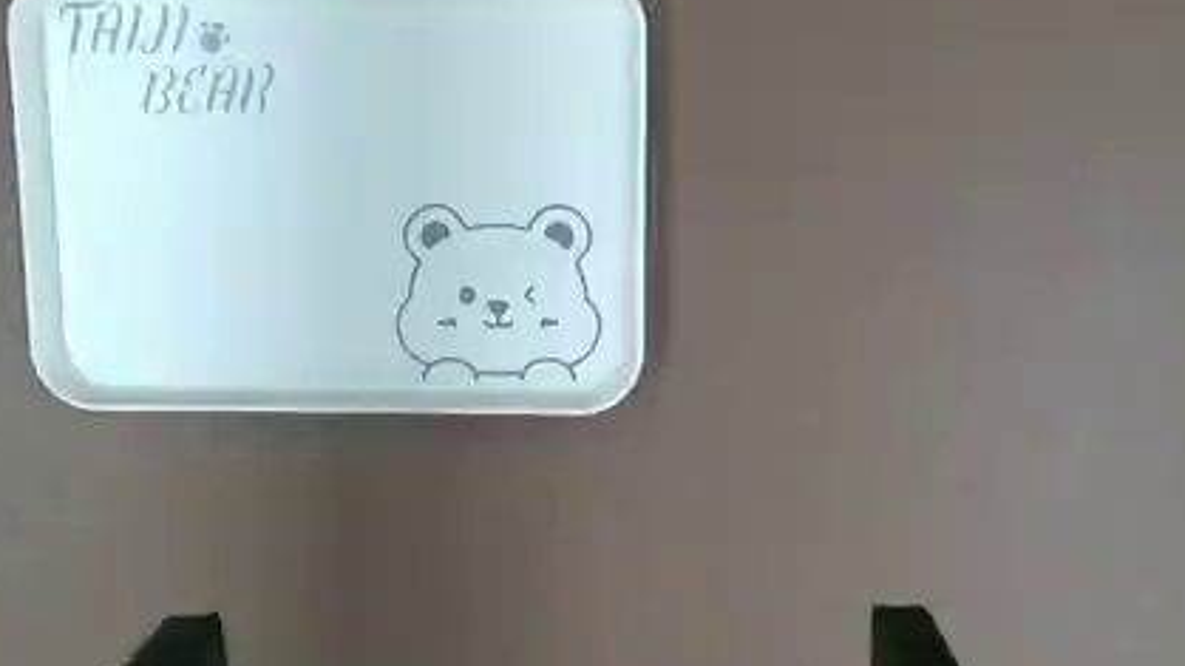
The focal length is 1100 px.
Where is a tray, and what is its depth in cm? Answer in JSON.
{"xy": [321, 185], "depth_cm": 54.4}
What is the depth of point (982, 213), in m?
0.544
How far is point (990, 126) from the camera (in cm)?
53.8
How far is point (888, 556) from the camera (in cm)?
56.9
